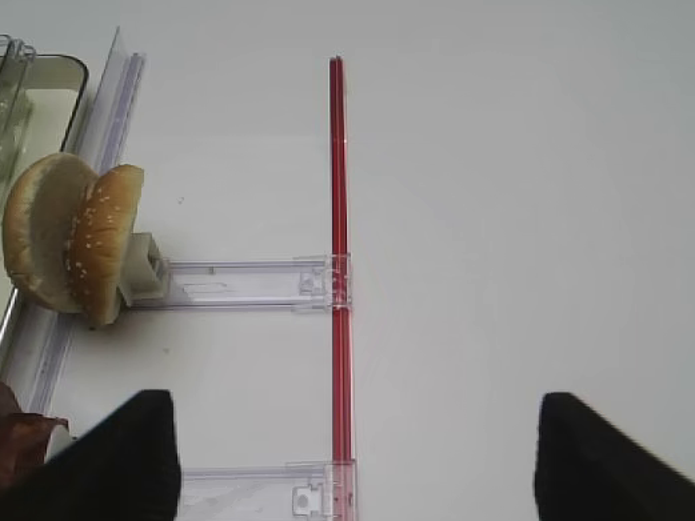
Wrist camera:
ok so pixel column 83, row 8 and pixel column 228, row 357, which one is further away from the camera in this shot pixel column 83, row 8
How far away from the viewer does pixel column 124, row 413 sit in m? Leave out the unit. 0.105
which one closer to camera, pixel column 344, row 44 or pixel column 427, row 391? pixel column 427, row 391
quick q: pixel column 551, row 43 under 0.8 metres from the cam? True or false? true
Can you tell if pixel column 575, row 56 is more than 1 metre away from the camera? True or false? false
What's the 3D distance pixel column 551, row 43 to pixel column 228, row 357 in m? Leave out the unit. 0.386
